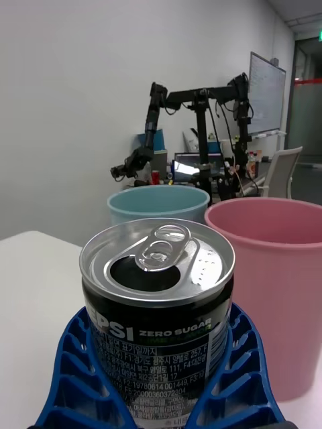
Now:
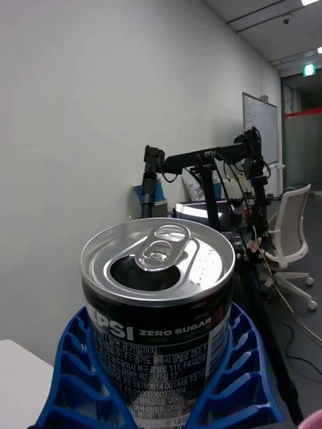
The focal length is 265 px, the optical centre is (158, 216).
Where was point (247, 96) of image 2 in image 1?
[256, 56]
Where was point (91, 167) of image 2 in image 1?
[99, 111]
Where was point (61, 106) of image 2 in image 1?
[74, 48]
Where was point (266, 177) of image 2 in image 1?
[250, 118]
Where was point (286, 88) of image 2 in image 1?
[300, 53]
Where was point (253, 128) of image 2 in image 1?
[243, 74]
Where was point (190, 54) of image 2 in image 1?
[202, 6]
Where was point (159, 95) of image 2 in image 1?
[167, 47]
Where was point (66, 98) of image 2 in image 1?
[79, 41]
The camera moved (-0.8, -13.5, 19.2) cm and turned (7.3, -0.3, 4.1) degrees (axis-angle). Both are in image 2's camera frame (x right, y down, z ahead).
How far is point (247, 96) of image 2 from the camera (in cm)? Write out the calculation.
In image 1: (256, 56)
Lens distortion: too large to triangulate
Depth ≈ 301.9 cm
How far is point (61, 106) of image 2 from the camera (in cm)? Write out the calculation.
In image 1: (74, 48)
Lens distortion: too large to triangulate
Depth ≈ 139.0 cm
